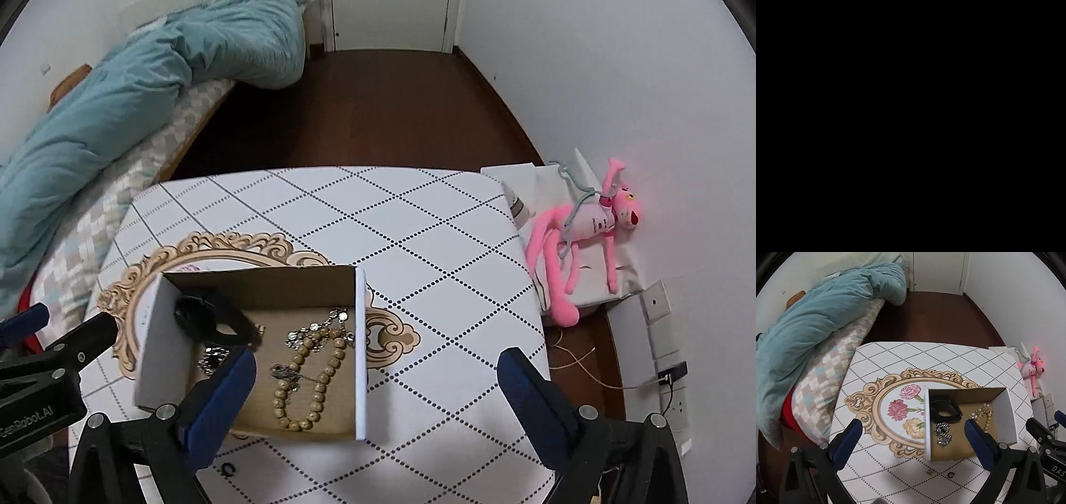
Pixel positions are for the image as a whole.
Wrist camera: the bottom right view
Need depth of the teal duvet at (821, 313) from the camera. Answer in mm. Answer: 262 mm
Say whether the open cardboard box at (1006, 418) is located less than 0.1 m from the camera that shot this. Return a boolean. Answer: false
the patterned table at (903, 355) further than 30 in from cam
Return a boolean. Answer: false
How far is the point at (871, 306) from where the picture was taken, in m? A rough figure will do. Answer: 0.55 m
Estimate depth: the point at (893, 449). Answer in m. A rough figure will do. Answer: 0.21 m
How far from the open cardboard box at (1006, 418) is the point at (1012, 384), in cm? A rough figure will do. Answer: 16 cm
